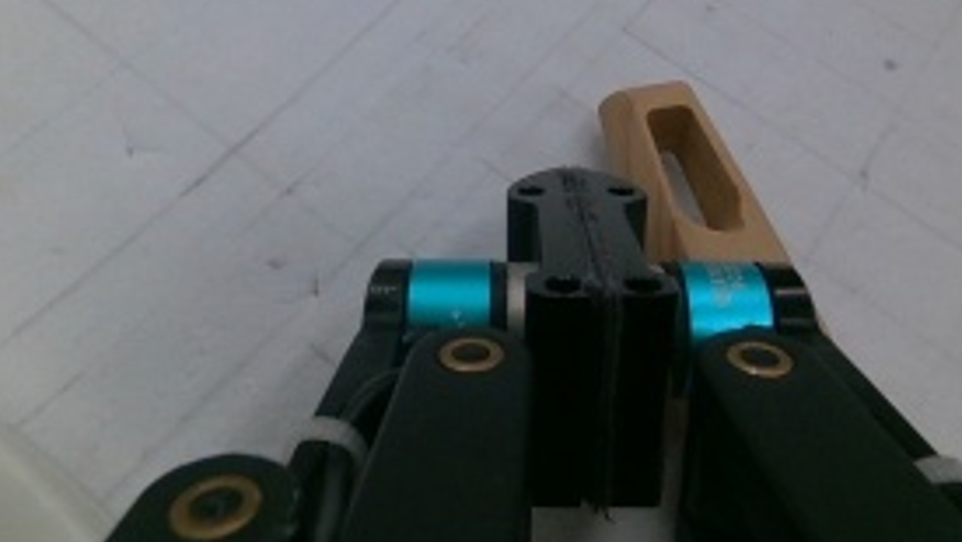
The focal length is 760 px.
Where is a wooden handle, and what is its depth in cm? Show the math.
Pixel: (652, 120)
Edge pixels: (647, 208), (732, 159)
Span in the image = √((732 - 647)² + (208 - 159)²) = 98 px
Real span ≈ 1.3 cm
Distance = focal length × real span / span in the image = 760 × 1.3 / 98 = 10.1 cm
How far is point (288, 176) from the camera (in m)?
0.116
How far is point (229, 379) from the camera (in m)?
0.100
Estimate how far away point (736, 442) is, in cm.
6.0
